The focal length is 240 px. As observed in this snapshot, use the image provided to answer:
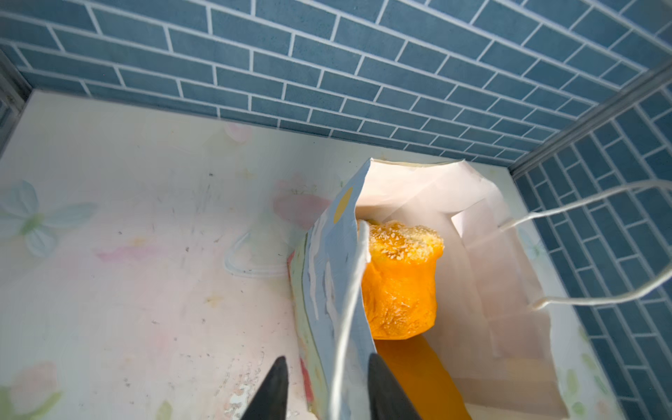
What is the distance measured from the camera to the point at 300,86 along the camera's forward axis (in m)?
0.451

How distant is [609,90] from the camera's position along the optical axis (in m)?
0.548

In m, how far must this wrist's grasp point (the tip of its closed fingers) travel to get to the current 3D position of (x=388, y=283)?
0.098

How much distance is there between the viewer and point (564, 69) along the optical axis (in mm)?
485

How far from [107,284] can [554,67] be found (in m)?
0.865

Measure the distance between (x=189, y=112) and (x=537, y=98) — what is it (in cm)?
76.4

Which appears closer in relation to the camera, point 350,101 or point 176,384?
point 176,384

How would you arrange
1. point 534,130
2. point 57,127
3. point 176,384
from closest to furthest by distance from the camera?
1. point 176,384
2. point 57,127
3. point 534,130

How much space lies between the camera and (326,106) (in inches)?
19.52

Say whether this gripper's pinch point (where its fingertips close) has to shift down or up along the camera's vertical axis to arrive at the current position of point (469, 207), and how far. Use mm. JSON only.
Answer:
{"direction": "up", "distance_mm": 68}

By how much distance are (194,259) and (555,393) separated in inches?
16.29

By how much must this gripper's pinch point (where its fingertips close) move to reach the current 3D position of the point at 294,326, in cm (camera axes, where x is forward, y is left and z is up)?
(27.7, 5.2, -9.3)

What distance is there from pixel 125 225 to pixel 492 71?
707 millimetres

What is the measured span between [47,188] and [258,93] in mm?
349

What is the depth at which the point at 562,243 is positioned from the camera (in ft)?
2.186

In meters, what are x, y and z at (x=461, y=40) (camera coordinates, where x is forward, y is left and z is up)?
(0.412, -0.233, 0.306)

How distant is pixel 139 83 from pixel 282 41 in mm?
266

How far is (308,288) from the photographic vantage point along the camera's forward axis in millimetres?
194

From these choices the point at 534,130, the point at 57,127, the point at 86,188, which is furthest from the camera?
the point at 534,130

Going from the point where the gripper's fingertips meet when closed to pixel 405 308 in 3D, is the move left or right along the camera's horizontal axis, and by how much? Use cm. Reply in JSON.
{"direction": "right", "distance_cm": 6.0}

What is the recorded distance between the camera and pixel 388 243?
7.23 inches

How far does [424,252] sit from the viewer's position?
0.186m

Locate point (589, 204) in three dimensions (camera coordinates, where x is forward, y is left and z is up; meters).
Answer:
(0.619, -0.688, 0.060)

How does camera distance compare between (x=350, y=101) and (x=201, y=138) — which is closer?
(x=201, y=138)

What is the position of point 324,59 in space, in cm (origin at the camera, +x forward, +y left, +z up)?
(41.4, 0.5, 27.7)

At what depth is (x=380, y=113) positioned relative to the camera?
52.7cm
